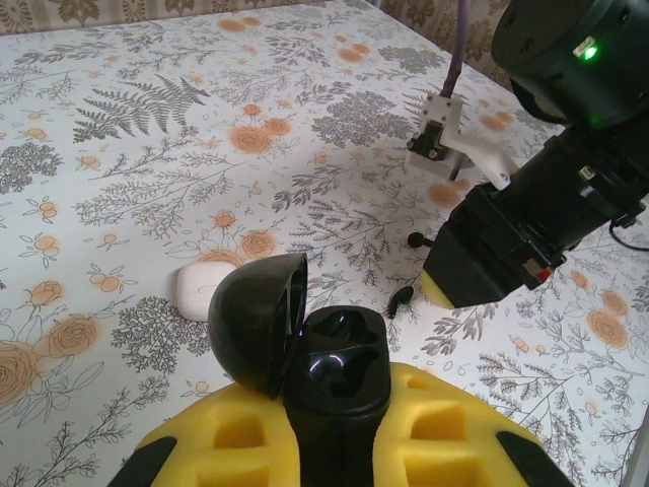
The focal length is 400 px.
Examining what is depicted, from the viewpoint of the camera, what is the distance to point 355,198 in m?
0.403

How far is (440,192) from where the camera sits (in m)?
0.444

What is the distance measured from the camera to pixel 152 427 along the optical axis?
232 millimetres

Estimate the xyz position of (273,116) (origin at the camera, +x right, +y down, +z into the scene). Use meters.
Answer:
(-0.064, -0.149, 0.460)

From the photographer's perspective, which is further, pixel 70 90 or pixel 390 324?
pixel 70 90

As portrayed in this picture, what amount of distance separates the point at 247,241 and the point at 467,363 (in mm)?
205

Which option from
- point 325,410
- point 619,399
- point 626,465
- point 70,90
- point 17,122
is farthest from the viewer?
point 70,90

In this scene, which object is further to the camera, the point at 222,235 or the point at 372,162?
the point at 372,162

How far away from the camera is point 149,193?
0.344 meters

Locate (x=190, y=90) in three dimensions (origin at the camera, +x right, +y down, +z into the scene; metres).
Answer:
(-0.159, -0.177, 0.453)

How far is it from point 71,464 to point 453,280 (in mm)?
248

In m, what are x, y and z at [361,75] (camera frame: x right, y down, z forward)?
(0.049, -0.246, 0.575)

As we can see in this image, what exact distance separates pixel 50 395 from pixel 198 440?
228 millimetres

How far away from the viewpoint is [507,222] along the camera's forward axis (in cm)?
22.1

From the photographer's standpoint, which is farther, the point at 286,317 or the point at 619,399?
the point at 619,399

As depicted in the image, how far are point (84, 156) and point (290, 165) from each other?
19.0 cm

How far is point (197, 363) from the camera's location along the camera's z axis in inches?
10.32

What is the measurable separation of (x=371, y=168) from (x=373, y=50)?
12.16 inches

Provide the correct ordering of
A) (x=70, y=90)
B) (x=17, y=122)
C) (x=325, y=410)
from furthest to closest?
1. (x=70, y=90)
2. (x=17, y=122)
3. (x=325, y=410)

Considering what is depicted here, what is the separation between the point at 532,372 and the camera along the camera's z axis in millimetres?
321

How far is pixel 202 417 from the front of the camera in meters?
0.068

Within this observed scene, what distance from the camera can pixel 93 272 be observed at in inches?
11.22

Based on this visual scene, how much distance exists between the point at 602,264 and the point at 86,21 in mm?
701
